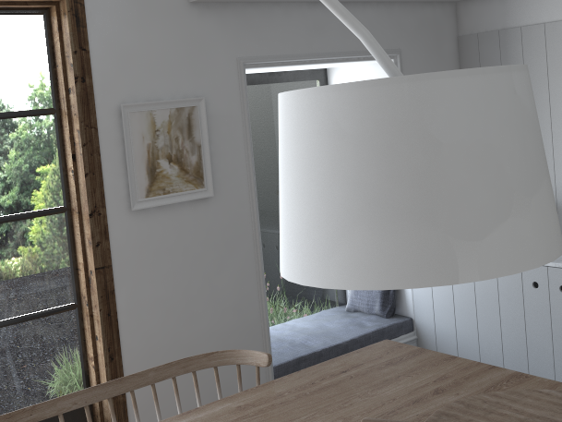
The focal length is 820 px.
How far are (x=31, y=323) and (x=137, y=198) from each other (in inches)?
27.2

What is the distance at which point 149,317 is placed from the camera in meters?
3.72

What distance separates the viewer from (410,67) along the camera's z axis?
468 cm

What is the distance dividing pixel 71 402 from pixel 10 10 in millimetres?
1708

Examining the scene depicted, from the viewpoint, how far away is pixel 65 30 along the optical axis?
343 centimetres

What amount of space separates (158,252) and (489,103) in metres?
2.75

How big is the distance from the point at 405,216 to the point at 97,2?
270 centimetres

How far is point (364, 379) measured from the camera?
8.72 ft

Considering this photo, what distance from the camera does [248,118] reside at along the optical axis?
4.00 meters

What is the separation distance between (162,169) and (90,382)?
3.29 feet

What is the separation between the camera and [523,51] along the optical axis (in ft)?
15.0

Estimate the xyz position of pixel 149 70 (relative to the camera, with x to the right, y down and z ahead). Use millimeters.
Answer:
(-593, -633, 3644)

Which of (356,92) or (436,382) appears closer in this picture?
(356,92)

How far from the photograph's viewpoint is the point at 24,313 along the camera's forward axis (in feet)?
11.5

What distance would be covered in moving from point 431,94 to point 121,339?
279 cm

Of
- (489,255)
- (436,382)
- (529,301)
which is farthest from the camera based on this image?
(529,301)

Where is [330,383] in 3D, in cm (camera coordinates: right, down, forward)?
(16, 55, 265)

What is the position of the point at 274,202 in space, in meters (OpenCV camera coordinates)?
(-0.04, -0.05, 4.87)

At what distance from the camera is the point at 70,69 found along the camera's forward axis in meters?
3.44

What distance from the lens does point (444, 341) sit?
4639 millimetres

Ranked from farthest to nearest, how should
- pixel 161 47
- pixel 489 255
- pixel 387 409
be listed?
pixel 161 47, pixel 387 409, pixel 489 255

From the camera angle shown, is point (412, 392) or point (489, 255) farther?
point (412, 392)

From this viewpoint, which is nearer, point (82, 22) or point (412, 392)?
point (412, 392)
